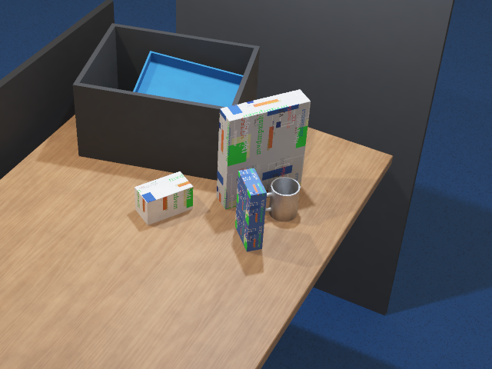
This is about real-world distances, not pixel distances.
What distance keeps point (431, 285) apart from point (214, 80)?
1.322 meters

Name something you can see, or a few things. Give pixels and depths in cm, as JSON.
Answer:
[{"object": "box", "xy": [250, 209], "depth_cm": 207.7}]

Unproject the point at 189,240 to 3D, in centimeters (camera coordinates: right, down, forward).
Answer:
(-13.2, 13.0, 218.2)

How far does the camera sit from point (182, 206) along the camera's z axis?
224.0 cm

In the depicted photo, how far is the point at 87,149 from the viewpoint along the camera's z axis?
7.799ft

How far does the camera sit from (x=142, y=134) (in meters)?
2.307

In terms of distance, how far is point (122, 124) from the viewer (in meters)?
2.302

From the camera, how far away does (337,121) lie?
2.852 meters

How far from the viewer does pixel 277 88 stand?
288.8 centimetres

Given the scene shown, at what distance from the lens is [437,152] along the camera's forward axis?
3.960 metres

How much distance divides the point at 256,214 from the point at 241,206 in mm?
62

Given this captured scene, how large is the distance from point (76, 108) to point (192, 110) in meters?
0.298

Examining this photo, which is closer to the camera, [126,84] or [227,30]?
[126,84]

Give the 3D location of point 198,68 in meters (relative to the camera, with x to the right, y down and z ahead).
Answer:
(-0.125, -0.307, 2.467)

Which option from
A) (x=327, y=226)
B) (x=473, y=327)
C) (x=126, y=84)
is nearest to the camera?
(x=327, y=226)

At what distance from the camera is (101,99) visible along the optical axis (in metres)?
2.266

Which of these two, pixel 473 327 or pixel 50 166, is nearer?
pixel 50 166

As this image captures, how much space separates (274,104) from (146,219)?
40.6cm
